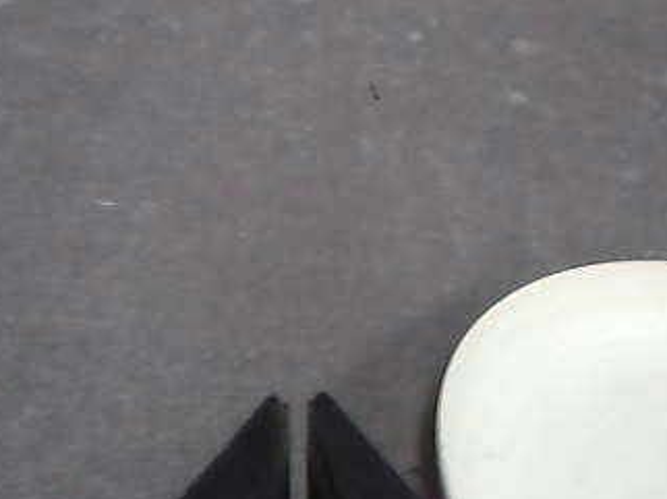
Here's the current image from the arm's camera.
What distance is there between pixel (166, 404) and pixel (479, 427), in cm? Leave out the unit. 9.5
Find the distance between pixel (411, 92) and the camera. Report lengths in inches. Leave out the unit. 19.3
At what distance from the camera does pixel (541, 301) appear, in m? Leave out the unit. 0.318
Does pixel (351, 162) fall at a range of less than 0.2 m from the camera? no
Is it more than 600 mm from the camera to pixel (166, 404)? no
